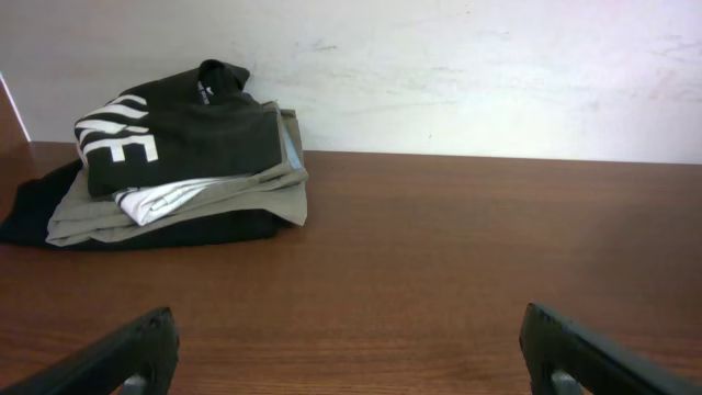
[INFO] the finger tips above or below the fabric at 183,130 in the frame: below
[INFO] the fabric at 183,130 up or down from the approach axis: down
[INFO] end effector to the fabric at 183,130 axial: 34 cm
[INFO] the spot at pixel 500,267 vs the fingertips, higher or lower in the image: higher
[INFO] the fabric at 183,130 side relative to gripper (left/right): left
